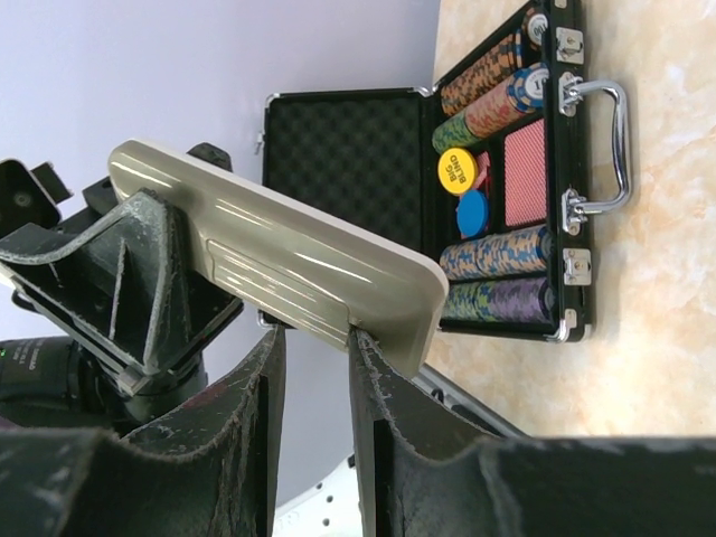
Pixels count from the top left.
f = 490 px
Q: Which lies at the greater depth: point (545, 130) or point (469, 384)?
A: Point (469, 384).
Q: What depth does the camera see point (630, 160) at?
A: 0.375 m.
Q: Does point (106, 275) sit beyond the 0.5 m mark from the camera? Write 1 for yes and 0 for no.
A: 0
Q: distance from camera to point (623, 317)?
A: 0.375 m.
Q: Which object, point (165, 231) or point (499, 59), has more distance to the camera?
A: Point (499, 59).
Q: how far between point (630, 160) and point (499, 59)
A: 0.163 m.
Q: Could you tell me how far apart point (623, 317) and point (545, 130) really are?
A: 0.159 m.
